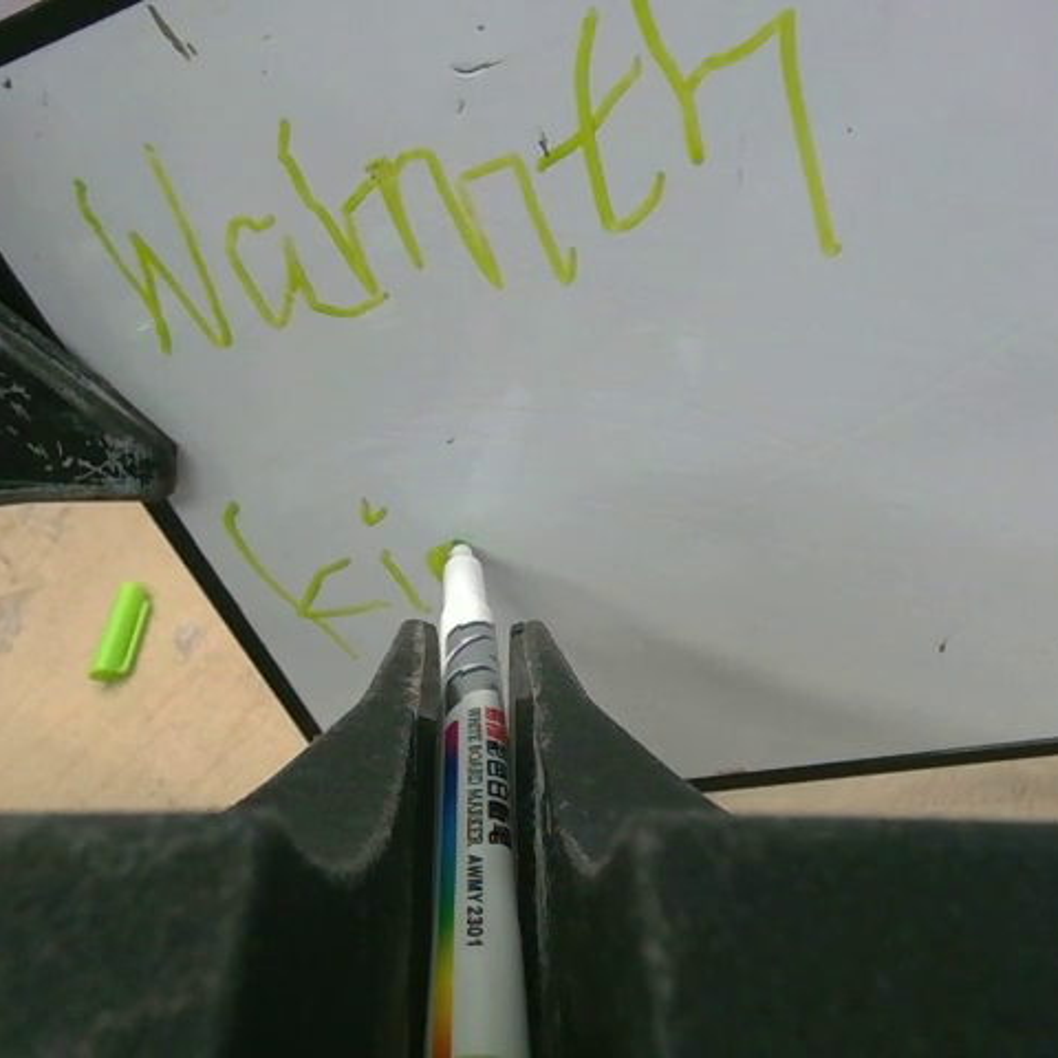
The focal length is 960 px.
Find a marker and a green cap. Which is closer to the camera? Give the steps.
Marker: at (474, 1019), depth ≈ 8.1 cm
Green cap: at (117, 651), depth ≈ 37.7 cm
Comparison: 8.1 < 37.7
Closer: marker
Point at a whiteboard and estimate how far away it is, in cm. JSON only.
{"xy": [878, 369], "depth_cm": 16.5}
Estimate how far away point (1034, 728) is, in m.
0.210
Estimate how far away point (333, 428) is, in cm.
19.1
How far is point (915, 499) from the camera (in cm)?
18.0
